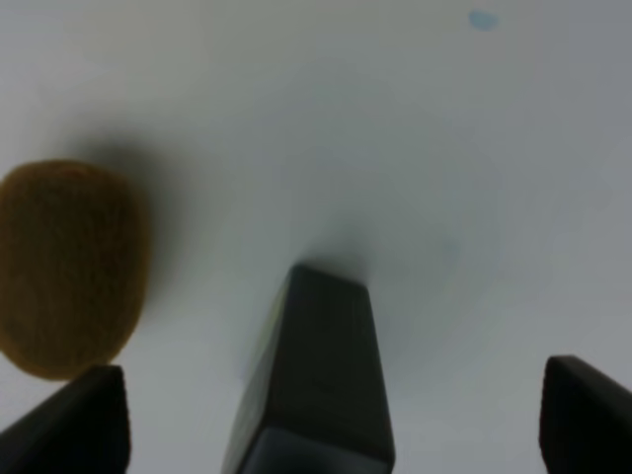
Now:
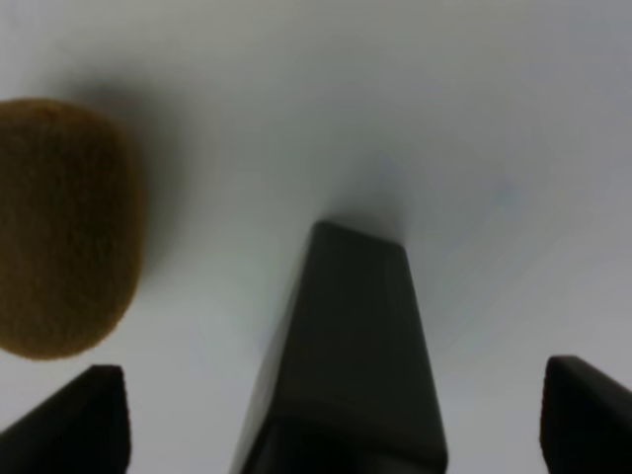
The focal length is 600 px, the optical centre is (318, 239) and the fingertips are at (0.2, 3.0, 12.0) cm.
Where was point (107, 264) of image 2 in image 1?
[120, 299]
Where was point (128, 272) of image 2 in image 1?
[135, 305]
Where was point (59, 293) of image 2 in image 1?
[79, 324]
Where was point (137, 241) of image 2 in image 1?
[144, 280]
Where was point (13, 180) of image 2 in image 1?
[49, 230]
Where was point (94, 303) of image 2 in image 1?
[107, 333]
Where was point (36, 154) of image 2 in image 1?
[68, 209]
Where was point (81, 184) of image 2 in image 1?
[104, 234]
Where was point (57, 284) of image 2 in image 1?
[78, 317]
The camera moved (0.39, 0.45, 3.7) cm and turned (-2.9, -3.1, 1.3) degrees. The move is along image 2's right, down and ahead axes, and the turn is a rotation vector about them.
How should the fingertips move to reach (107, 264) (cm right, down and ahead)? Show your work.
In image 1: (120, 299)
Lens distortion: small
Without the rotation = (120, 299) rotated by (2.9, 3.1, -1.3) degrees = (157, 272)
Disparity in x = 157 - 107 = 50 px
Pixels from centre = 157 - 318 = -161 px
Depth = (focal length * move right - pixels from centre * move ahead) / disparity = (600 * 0.39 - (-161) * 3.7) / 50 = (234 - (-595.7)) / 50 = 829.7 / 50 = 16.6 cm
Right of the camera = (x - centre x) * depth / focal length = (107 - 318) * 16.6 / 600 = -5.8 cm
Down from the camera = (y - centre y) * depth / focal length = (264 - 239) * 16.6 / 600 = 0.7 cm
From the fingertips = (right, down, depth) - fingertips = (-5.8, 0.7, 16.6) - (0.2, 3.0, 12.0) = (-6.0, -2.3, 4.6) cm
Between the fingers? no
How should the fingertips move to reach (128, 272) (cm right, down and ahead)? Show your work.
In image 1: (135, 305)
Lens distortion: small
Without the rotation = (135, 305) rotated by (2.9, 3.1, -1.3) degrees = (172, 277)
Disparity in x = 172 - 128 = 44 px
Pixels from centre = 172 - 318 = -146 px
Depth = (focal length * move right - pixels from centre * move ahead) / disparity = (600 * 0.39 - (-146) * 3.7) / 44 = (234 - (-540.2)) / 44 = 774.2 / 44 = 17.6 cm
Right of the camera = (x - centre x) * depth / focal length = (128 - 318) * 17.6 / 600 = -5.6 cm
Down from the camera = (y - centre y) * depth / focal length = (272 - 239) * 17.6 / 600 = 1.0 cm
From the fingertips = (right, down, depth) - fingertips = (-5.6, 1.0, 17.6) - (0.2, 3.0, 12.0) = (-5.8, -2.0, 5.6) cm
Between the fingers? no
